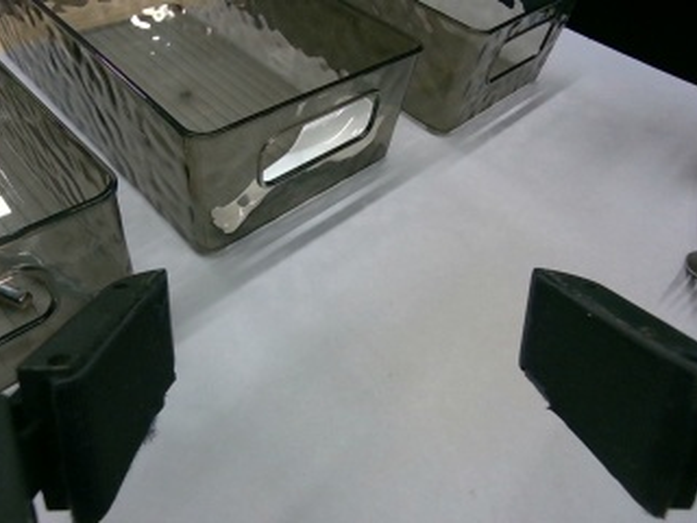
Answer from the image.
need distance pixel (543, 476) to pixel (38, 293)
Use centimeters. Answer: 23.4 cm
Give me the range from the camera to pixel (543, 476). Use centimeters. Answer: 20.1 cm
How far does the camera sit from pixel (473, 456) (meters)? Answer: 0.200 m
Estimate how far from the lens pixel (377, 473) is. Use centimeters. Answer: 18.8 cm
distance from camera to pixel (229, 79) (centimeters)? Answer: 34.4 cm
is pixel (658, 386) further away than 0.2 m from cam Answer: no
